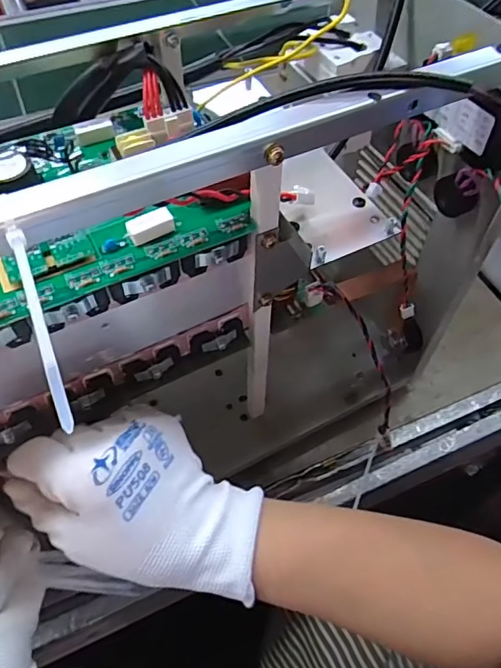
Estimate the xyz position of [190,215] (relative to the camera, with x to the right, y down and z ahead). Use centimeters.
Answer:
(-3.1, -6.2, 26.3)

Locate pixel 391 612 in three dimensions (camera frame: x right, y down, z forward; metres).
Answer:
(0.082, 0.161, 0.300)

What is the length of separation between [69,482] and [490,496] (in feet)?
2.71

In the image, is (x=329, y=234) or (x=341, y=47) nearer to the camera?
(x=329, y=234)

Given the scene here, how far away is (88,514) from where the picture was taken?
0.841 ft

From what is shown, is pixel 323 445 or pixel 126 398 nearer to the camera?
pixel 126 398

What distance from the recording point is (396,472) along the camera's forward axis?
1.474 feet

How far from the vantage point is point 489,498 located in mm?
883

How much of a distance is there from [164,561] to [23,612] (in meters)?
0.11

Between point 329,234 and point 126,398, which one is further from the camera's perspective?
point 126,398

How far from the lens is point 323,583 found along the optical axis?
0.29 m

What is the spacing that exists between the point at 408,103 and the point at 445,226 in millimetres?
139

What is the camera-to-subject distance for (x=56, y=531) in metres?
0.28

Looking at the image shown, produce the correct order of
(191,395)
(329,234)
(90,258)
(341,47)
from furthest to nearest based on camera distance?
(191,395)
(341,47)
(329,234)
(90,258)

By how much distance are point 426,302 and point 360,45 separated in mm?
205

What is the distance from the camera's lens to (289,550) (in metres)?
0.28

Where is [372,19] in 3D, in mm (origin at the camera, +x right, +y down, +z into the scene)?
(86, -221, 348)

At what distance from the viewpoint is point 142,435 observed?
275 mm

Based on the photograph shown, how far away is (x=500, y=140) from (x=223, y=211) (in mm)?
164

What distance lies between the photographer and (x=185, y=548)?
271 mm

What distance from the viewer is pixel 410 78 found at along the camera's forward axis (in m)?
0.24

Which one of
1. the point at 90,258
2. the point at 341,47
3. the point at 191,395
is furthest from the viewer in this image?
the point at 191,395

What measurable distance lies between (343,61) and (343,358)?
10.44 inches
